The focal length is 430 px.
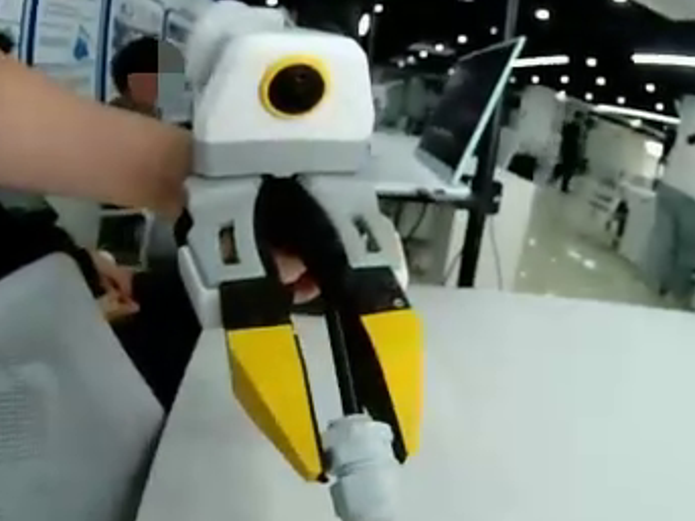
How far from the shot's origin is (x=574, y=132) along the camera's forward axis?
5.097 m

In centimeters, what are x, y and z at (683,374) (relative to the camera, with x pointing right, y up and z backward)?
(48.5, -13.7, -46.3)

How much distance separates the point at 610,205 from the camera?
4.204m

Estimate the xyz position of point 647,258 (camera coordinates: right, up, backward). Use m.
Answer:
(2.624, 0.144, -3.134)

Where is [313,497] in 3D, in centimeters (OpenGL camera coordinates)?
(-2.5, -16.5, -26.8)

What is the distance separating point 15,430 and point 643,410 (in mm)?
581

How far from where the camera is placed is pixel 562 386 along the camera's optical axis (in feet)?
1.378

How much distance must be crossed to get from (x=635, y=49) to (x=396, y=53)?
3.118 metres

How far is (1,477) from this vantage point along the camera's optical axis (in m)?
0.164

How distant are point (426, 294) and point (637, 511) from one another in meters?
0.409

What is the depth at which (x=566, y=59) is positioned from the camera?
195.55 inches

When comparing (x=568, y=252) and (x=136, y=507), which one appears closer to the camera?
(x=136, y=507)

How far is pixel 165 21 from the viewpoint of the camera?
9.214 ft

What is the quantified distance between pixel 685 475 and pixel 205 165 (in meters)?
0.473

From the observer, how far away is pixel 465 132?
0.612m

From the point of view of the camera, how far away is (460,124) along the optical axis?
646 millimetres

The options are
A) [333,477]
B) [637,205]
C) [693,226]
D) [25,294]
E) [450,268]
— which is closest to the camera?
[333,477]

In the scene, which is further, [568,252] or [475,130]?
[568,252]

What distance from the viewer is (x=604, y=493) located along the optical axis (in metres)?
0.273

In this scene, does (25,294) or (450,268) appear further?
(450,268)

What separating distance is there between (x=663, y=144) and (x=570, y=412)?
5.666m

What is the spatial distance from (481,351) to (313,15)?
4.569ft

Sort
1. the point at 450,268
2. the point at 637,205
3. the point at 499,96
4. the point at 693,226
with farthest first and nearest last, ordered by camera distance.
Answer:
the point at 637,205, the point at 693,226, the point at 450,268, the point at 499,96
